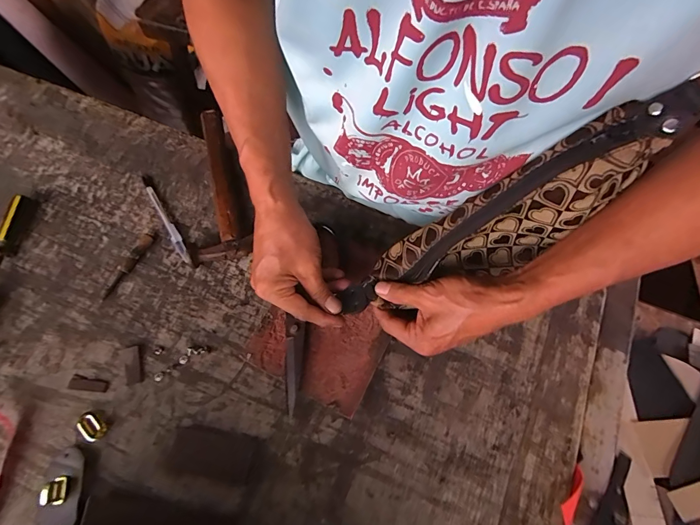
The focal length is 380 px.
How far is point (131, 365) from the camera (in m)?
0.427
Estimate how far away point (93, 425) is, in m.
0.399
